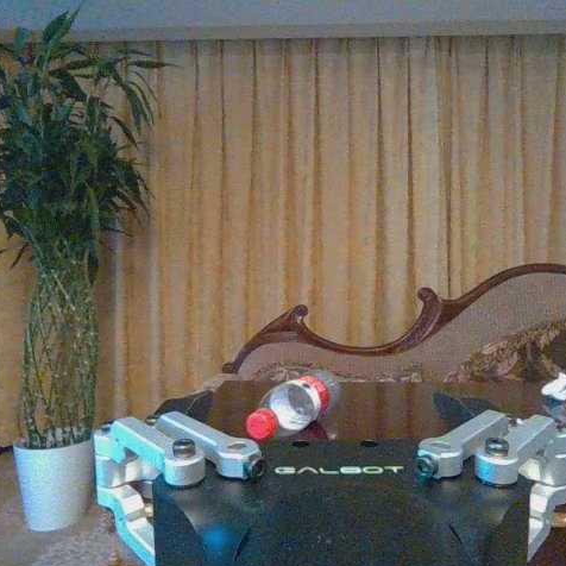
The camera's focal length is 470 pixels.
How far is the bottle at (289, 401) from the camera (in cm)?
61.4
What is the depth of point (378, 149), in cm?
256.8
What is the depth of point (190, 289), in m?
2.65
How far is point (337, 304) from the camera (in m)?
2.59
